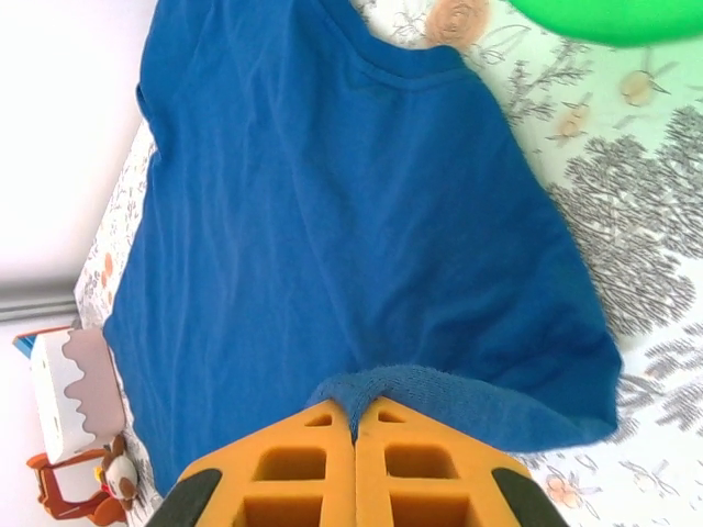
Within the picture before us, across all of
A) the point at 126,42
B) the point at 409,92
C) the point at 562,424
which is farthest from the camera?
the point at 126,42

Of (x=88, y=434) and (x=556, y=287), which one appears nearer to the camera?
(x=556, y=287)

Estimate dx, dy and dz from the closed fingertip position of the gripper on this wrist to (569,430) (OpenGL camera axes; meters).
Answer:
(0.088, -0.035, -0.082)

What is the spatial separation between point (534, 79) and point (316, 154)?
0.486 feet

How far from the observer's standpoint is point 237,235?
1.307ft

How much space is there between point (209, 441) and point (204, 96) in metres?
0.361

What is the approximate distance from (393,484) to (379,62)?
265mm

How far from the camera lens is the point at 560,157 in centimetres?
20.8

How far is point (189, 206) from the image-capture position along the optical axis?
0.467 meters

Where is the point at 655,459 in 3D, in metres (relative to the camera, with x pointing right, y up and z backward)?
(0.134, -0.087, -0.189)

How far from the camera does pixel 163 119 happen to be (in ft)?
1.542

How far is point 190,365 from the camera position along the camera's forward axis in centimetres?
48.7

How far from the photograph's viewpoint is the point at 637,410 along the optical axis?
19.3 cm

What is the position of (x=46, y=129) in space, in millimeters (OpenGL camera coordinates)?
(-396, 173, -554)

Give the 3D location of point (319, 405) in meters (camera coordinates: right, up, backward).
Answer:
(-0.007, -0.028, -0.085)

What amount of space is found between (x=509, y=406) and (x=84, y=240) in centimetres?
85.8

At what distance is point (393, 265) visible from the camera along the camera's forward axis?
266 millimetres

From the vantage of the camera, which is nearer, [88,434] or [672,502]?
[672,502]

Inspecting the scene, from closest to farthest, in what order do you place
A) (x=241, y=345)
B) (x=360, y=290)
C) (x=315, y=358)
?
(x=360, y=290) → (x=315, y=358) → (x=241, y=345)

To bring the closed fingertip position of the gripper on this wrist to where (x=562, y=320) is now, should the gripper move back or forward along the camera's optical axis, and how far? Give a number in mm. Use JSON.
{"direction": "forward", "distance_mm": 110}

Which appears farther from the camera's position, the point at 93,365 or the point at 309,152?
the point at 93,365

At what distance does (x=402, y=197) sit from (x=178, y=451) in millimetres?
455

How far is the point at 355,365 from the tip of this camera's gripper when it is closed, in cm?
20.7

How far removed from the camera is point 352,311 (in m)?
0.289

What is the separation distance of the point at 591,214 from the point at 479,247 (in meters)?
0.056

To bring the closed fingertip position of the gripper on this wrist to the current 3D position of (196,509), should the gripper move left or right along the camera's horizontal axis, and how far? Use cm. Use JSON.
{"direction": "left", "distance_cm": 2.1}

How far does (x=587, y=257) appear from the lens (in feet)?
0.667
